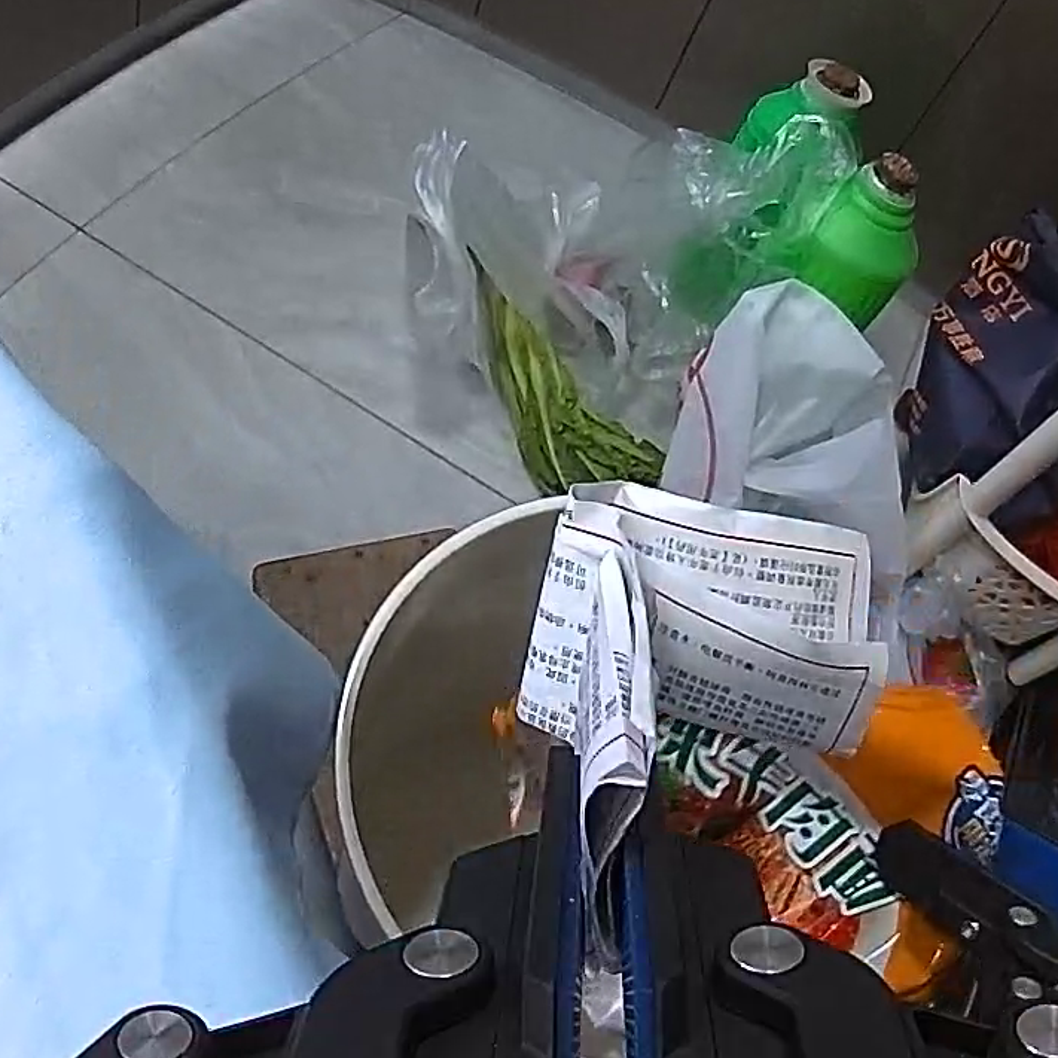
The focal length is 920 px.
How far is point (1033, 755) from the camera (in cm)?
87.3
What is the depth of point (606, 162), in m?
1.153
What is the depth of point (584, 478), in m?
0.873
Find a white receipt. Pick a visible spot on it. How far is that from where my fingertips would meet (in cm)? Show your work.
Where the fingertips would meet: pixel (598, 797), depth ≈ 13.1 cm
White receipt: pixel (758, 601), depth ≈ 16.6 cm
Ahead = object depth − fingertip depth = 16.6 − 13.1 = 3.5 cm
Right of the fingertips ≈ 2.9 cm
Down from the fingertips ≈ -2.7 cm
Distance = √(ahead² + right² + down²) = √(3.5² + 2.9² + (-2.7)²) = 5.3 cm
